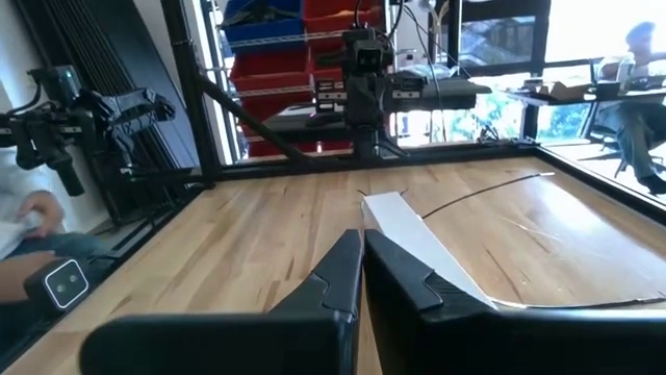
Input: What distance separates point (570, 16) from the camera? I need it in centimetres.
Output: 272.0 cm
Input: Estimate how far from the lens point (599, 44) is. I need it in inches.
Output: 103.1 in
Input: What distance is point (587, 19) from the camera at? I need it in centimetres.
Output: 264.3 cm
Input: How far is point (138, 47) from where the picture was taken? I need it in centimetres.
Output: 228.0 cm
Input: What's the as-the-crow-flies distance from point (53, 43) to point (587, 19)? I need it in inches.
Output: 148.1 in
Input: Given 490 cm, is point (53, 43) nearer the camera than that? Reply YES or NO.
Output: YES
